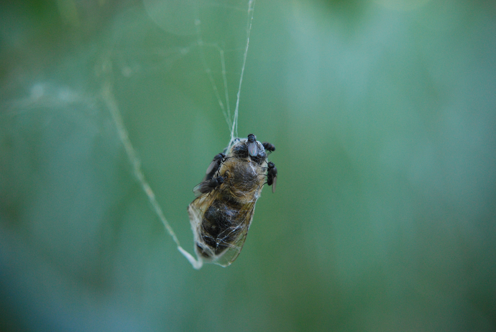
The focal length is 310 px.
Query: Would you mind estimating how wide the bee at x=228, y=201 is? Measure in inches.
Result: 0.2 in
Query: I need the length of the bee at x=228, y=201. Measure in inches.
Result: 0.5 in
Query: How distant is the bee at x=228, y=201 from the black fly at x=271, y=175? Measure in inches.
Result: 0.2 in
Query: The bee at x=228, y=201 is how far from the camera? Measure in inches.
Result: 1.1 in
